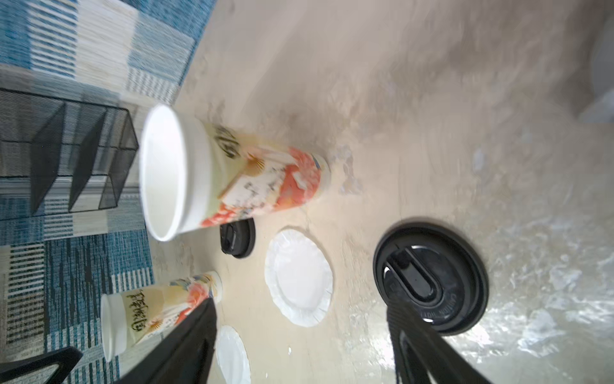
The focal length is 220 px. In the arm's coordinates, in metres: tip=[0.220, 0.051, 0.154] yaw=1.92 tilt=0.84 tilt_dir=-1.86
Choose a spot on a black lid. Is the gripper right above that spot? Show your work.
Black lid: at (430, 277)
Going straight down, the gripper lands at: (402, 252)
Gap right in the image ≈ 0.022 m
Gap up in the image ≈ -0.015 m
Image right, in the arm's axes = (cos(yaw), sin(yaw)) = (cos(1.92), sin(1.92)) = (-0.342, 0.940)
Image up, in the arm's axes = (-sin(yaw), cos(yaw)) = (-0.940, -0.342)
Move = gap right × image right + gap up × image up = 0.022 × (-0.342, 0.940) + (-0.015) × (-0.940, -0.342) = (0.007, 0.026) m
Target = tip + move = (0.220, 0.051) + (0.007, 0.026) = (0.227, 0.077) m
Length of the move = √(0.007² + 0.026²) = 0.027 m
Lined up (within 0.02 m)? 0.027 ≥ 0.02, so no
